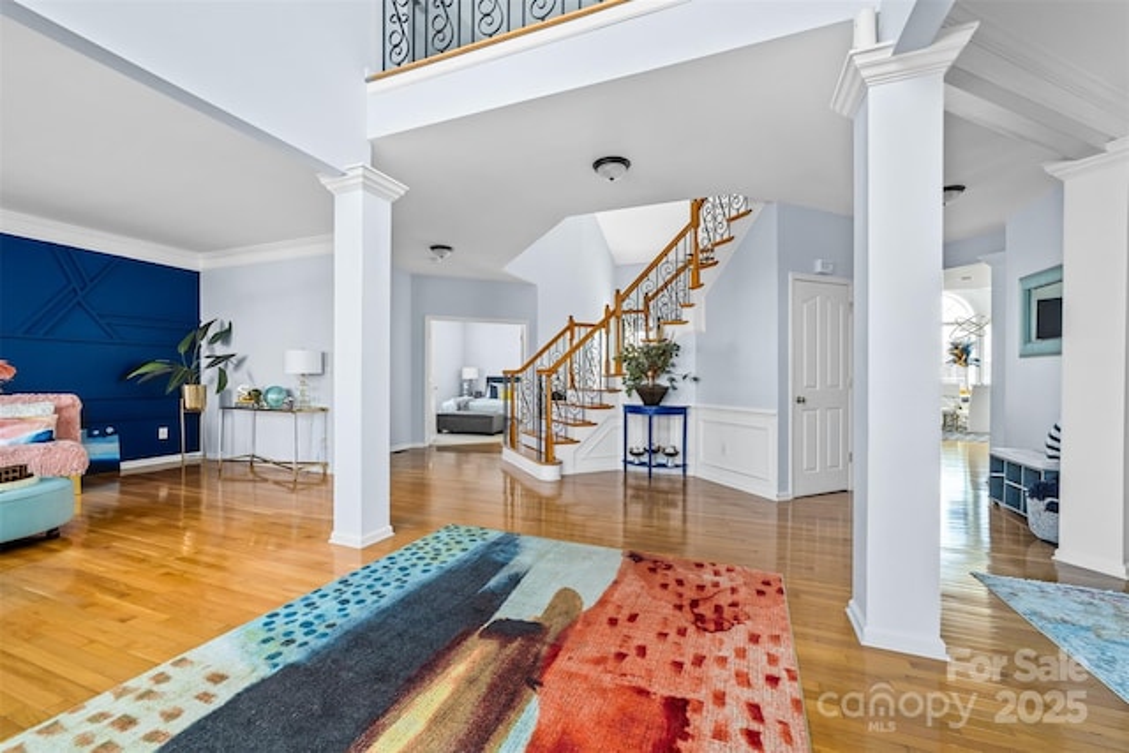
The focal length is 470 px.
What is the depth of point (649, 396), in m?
5.125
